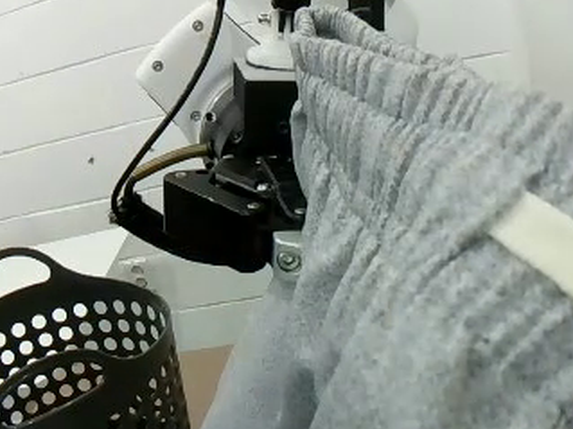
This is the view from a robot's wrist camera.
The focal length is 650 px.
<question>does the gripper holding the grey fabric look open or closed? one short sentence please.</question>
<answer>it looks closed, pinching the fabric by its edge.</answer>
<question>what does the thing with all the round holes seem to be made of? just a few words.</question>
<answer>black plastic</answer>
<question>need distance pixel (18, 191) to the pants at (449, 264)
Measure in cm. Tell me briefly.</question>
<answer>roughly 175.3 centimetres</answer>
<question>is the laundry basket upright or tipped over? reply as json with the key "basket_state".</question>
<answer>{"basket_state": "upright"}</answer>
<question>I want to know how far pixel (128, 368) is from pixel (6, 381). Measure in cm. Tell me briefly.</question>
<answer>The distance is about 19.2 centimetres.</answer>
<question>How far from the camera would you say the pants at (449, 264) is in cm? Tell me briefly.</question>
<answer>7.8 centimetres from the camera.</answer>
